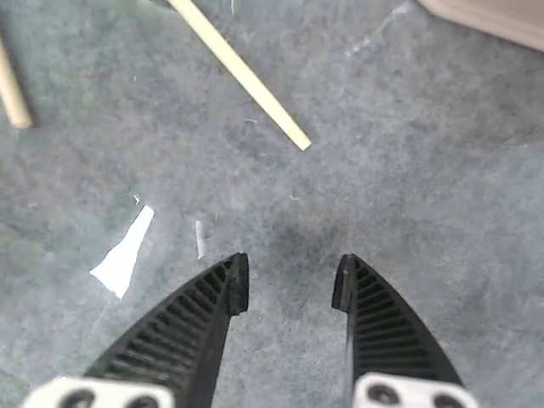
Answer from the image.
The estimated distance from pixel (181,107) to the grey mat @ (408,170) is 8.4 centimeters.
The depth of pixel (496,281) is 14.3 centimeters.
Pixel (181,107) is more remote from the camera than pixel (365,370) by 5.9 centimeters.
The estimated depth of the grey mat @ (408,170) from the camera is 13.8 centimeters.
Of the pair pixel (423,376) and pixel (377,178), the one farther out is pixel (377,178).
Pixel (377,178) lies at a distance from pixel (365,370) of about 7.6 centimeters.
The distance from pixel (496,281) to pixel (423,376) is 8.5 centimeters.
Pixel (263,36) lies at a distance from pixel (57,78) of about 7.5 centimeters.
